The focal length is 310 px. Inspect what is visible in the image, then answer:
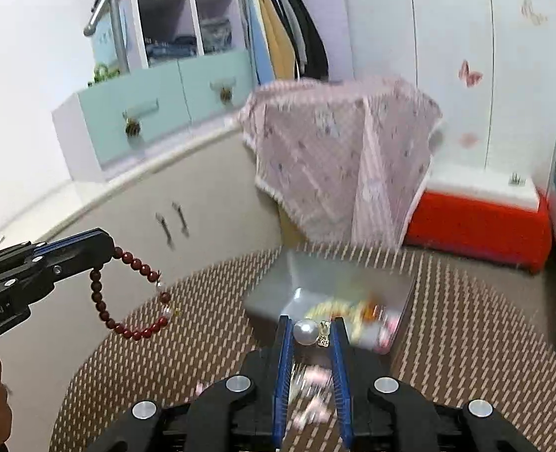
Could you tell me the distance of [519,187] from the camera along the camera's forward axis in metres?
1.101

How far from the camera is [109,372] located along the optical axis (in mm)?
305

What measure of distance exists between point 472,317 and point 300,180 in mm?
925

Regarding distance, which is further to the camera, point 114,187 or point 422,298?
point 114,187

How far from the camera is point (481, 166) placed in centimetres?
134.5

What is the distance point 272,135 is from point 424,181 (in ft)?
2.362

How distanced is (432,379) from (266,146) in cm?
103.7

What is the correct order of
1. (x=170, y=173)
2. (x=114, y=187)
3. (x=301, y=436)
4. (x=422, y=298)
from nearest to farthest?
(x=301, y=436)
(x=422, y=298)
(x=114, y=187)
(x=170, y=173)

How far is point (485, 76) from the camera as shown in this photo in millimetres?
1111

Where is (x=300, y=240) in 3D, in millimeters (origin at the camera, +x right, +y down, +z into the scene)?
(97, 61, 1333)

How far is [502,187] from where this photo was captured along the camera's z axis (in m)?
1.127

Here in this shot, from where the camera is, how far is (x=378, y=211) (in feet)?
3.092

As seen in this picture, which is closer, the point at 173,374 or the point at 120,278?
the point at 173,374

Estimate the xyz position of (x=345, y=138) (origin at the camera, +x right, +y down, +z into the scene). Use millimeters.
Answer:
(212, -286, 957)

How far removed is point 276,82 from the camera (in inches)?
46.32

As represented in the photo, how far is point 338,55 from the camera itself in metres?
1.430

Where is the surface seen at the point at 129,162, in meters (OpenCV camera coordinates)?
(-0.468, -0.206, 0.876)

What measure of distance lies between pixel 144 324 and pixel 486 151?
163.4 centimetres

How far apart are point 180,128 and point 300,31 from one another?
2.600 feet

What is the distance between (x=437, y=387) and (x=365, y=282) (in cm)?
13.0

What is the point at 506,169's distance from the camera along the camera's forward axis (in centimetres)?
125.6

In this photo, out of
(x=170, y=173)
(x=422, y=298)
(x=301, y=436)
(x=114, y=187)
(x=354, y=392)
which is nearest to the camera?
(x=354, y=392)
